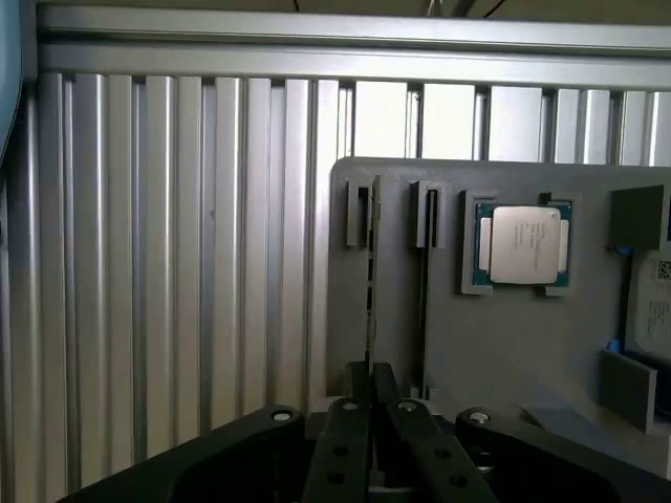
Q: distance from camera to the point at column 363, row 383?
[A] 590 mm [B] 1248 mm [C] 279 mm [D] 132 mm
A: [D]
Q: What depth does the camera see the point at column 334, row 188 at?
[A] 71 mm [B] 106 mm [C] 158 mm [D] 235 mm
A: [D]
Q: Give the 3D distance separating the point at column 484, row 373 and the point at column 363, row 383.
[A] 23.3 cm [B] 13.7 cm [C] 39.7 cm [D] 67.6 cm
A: [B]
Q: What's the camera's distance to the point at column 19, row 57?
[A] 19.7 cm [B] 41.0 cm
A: [A]
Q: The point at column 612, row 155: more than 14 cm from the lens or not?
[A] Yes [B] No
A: [A]
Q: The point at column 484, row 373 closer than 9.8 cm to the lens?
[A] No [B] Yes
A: [A]
